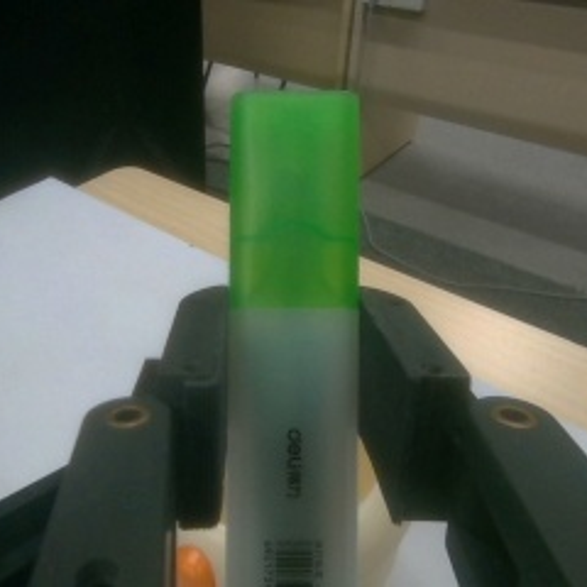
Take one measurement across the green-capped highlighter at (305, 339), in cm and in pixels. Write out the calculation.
Real size ≈ 1.9 cm
Edges: (231, 339), (356, 340)
Apparent size = √((356 − 231)² + (340 − 339)²) = 125 px
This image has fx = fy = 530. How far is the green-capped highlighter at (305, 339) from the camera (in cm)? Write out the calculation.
Distance = focal length × real size / apparent size = 530 × 1.9 / 125 = 8.1 cm
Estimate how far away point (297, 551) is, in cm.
7.9
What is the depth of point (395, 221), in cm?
174.0
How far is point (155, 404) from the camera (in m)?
0.069
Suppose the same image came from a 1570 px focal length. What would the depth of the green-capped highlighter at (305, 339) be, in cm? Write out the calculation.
Distance = focal length × real size / apparent size = 1570 × 1.9 / 125 = 23.9 cm
